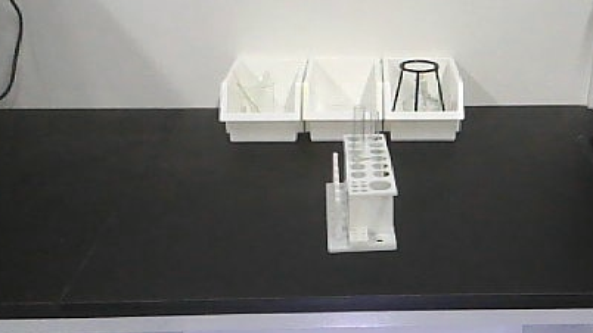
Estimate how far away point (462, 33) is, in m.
1.549
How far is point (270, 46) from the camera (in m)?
1.550
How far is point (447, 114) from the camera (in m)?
1.385
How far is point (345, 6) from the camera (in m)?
1.518
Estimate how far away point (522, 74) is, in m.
1.583
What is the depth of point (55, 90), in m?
1.604
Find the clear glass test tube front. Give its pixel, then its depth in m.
(359, 134), 1.172 m
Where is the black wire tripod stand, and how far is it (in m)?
(403, 68), 1.548 m
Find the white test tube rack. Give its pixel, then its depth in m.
(359, 214), 1.069 m
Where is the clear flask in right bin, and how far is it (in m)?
(428, 97), 1.527 m
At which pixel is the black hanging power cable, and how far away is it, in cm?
(22, 19), 153.5 cm
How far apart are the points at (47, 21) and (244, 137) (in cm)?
53.0
